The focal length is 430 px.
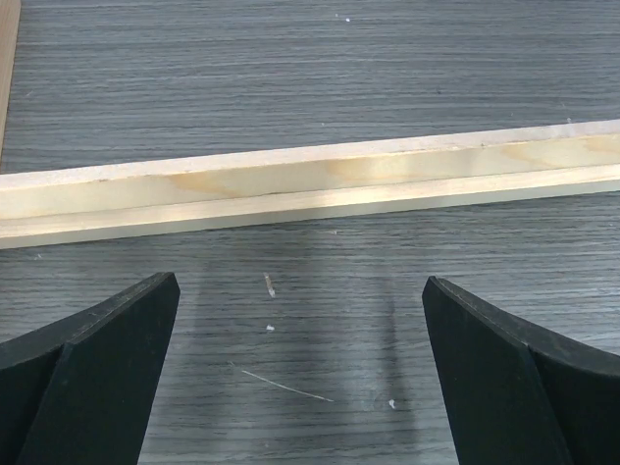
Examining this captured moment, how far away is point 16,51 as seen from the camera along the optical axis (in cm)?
21.6

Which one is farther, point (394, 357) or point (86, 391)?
point (394, 357)

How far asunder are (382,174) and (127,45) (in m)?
0.157

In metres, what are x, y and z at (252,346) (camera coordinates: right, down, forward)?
(-0.023, 0.046, 0.169)

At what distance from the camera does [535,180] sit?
0.171 metres

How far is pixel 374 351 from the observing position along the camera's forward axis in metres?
0.169

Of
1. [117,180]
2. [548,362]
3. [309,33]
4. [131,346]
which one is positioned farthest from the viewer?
[309,33]

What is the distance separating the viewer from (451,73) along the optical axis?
0.698 ft

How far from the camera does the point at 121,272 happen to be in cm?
17.8

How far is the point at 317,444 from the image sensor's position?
158mm

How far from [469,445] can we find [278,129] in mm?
151

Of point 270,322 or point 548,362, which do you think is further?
point 270,322

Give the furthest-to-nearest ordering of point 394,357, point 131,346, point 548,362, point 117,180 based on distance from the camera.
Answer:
point 394,357 → point 117,180 → point 131,346 → point 548,362

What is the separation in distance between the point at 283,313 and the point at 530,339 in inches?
4.07

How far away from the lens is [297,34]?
22.0 centimetres

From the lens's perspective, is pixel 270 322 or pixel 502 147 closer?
pixel 502 147

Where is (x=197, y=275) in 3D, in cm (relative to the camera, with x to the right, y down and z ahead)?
(-4.7, 1.8, 17.8)

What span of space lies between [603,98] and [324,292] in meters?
0.169

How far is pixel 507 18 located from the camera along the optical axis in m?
0.224

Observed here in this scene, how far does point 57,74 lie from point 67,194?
100 mm

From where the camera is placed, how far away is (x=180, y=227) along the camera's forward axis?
0.574 feet

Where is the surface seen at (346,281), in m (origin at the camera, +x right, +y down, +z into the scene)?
(0.015, 0.020, 0.178)

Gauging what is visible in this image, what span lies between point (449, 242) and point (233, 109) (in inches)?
4.66
